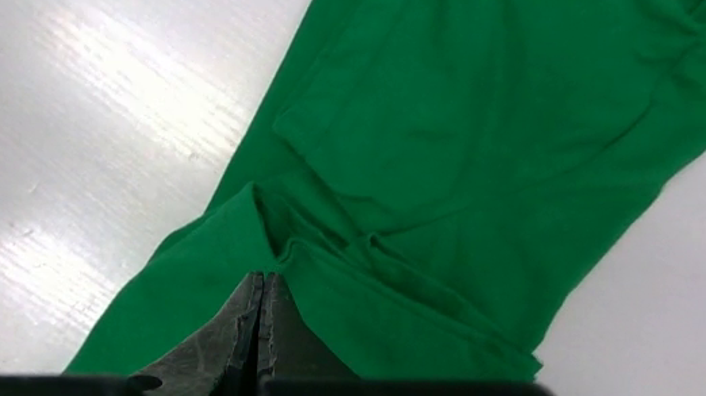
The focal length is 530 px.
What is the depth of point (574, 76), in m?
0.263
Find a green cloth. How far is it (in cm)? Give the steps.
Pixel: (484, 100)
Edges: (268, 93), (571, 288)
Span in the image = √((571 − 268)² + (288 − 93)²) = 360 px
True span ≈ 18.2 cm
Distance = focal length × true span / span in the image = 530 × 18.2 / 360 = 26.8 cm
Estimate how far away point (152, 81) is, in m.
0.275
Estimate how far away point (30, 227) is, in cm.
27.5
